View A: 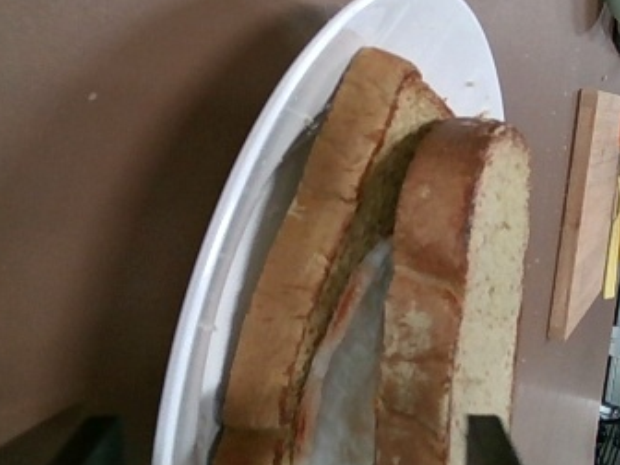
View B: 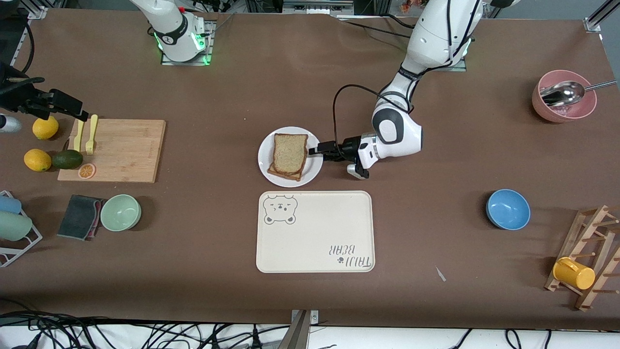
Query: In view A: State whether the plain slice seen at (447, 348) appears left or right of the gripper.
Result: right
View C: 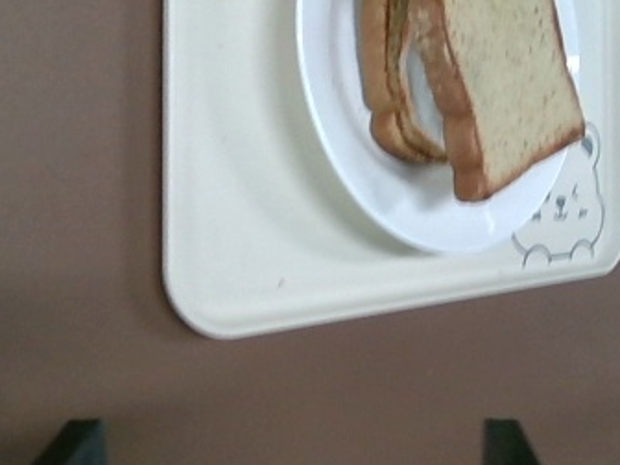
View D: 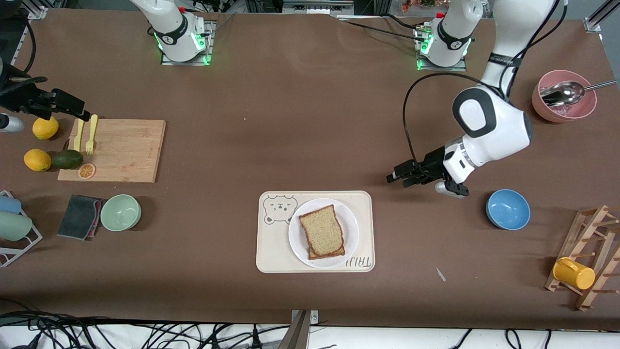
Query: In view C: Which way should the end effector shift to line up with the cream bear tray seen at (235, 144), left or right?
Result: left
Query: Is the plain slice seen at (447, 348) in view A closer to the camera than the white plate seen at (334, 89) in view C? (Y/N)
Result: Y
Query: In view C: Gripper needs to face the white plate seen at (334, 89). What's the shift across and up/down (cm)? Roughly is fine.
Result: 1 to the right, 9 up
